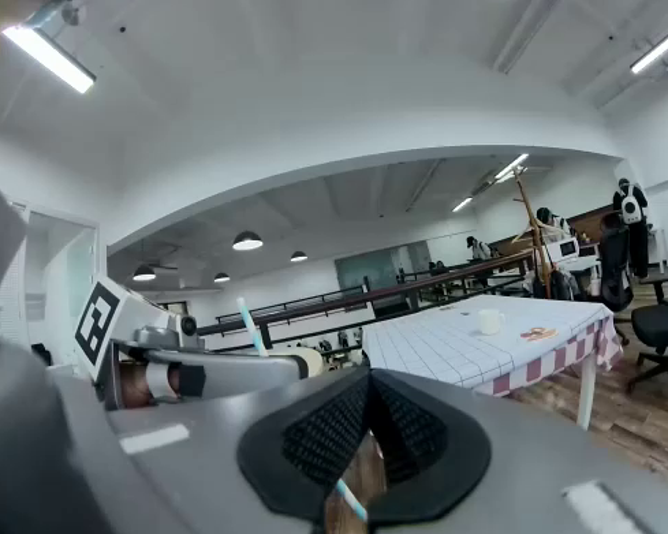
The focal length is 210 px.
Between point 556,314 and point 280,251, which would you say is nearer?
point 556,314

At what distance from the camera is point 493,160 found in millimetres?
3699

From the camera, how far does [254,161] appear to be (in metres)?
1.748

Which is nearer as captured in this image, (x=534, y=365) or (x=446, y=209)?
(x=534, y=365)

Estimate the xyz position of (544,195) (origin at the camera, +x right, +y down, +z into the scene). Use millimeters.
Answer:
(4857, -1748, 3197)

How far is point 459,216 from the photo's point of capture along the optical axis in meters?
5.688

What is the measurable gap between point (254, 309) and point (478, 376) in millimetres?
6444

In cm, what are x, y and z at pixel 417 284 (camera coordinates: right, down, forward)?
(65.8, 14.3, 154.3)

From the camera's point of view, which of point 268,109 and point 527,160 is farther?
point 527,160

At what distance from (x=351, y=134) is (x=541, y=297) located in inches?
81.85

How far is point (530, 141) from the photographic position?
56.61 inches

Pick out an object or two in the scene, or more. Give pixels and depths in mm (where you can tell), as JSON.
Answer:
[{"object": "white cup", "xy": [488, 321], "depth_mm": 657}, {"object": "straw", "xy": [249, 327]}]

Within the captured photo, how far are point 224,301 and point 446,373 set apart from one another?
6901 millimetres

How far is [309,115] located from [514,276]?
105.50 inches

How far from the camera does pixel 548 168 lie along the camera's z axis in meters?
2.881

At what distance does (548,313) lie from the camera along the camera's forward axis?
59.0 centimetres

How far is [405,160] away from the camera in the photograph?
175.7 cm

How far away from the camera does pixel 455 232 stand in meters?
5.640
